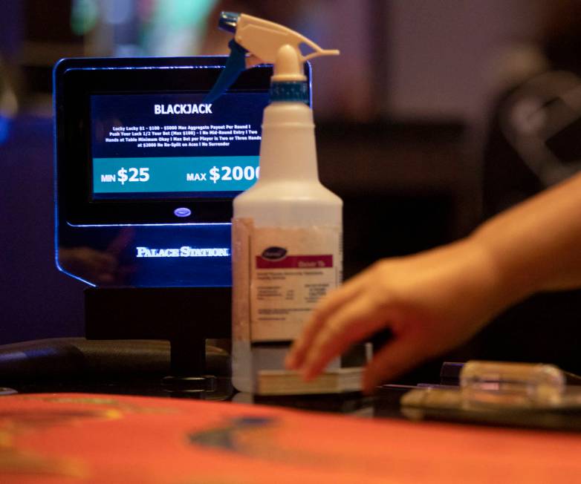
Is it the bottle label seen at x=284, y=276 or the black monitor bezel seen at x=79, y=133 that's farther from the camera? The black monitor bezel
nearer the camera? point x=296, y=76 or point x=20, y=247 Point x=296, y=76
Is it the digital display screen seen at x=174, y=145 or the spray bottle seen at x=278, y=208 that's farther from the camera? The digital display screen
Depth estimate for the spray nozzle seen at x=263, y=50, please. Roughly 45.7 in
